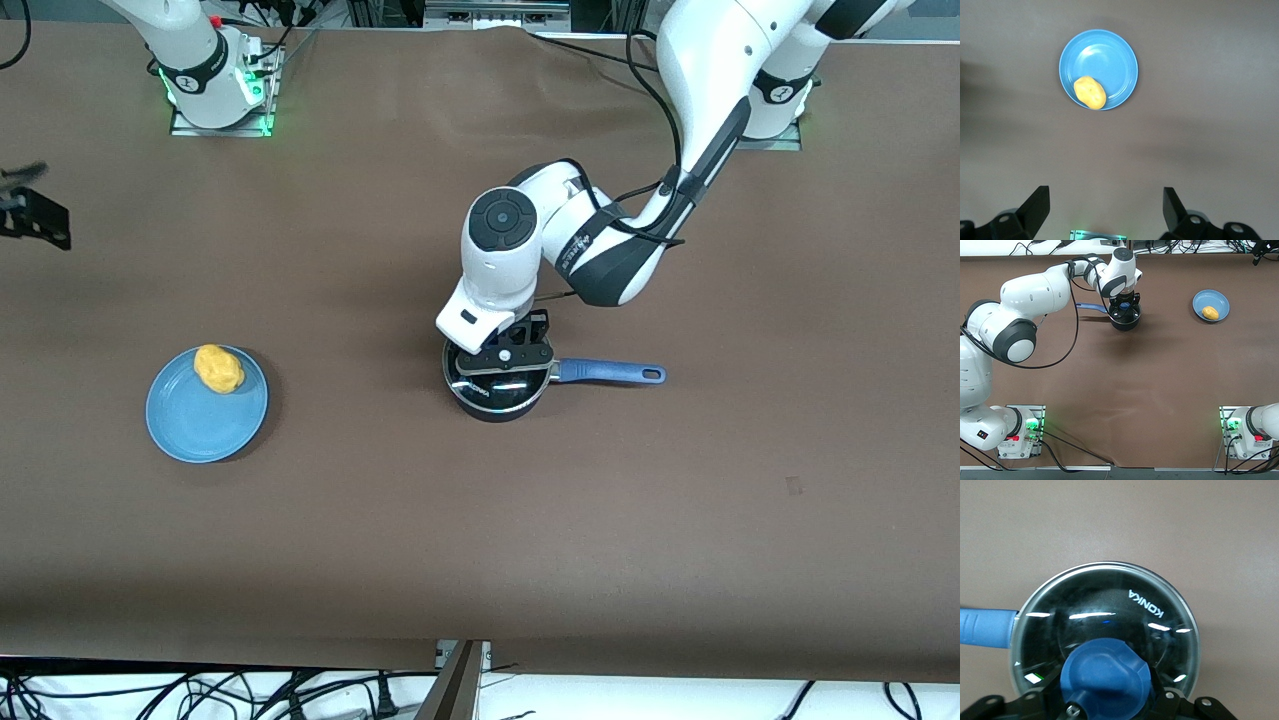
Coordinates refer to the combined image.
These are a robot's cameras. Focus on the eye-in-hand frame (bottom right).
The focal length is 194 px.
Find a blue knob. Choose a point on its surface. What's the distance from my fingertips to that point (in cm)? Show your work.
Where the fingertips would meet: at (1108, 675), depth ~ 16.4 cm
Blue knob: at (1106, 678), depth ~ 11.6 cm
Forward = object depth - fingertip depth = 11.6 - 16.4 = -4.8 cm
Right of the fingertips ~ 0.1 cm
Down from the fingertips ~ -1.7 cm
Total distance = sqrt(forward**2 + right**2 + down**2) = sqrt((-4.8)**2 + 0.1**2 + (-1.7)**2) = 5.1 cm
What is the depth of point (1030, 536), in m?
0.26
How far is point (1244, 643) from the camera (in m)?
0.27
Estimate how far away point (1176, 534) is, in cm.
25.4
